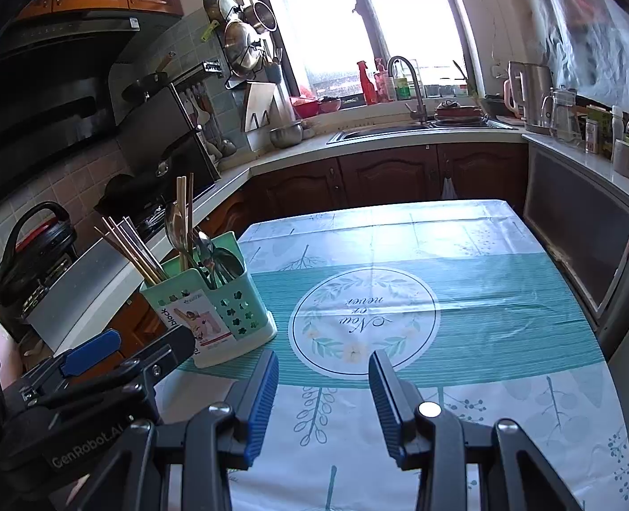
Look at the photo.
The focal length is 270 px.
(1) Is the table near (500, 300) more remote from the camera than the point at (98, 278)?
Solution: no
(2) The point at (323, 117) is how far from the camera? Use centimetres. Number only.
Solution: 137.6
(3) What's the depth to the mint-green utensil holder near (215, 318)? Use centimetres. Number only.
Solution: 31.9
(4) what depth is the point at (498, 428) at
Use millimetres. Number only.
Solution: 56
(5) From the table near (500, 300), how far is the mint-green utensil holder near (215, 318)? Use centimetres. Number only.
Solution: 38.1
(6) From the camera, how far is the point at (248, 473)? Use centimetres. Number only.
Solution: 20.4
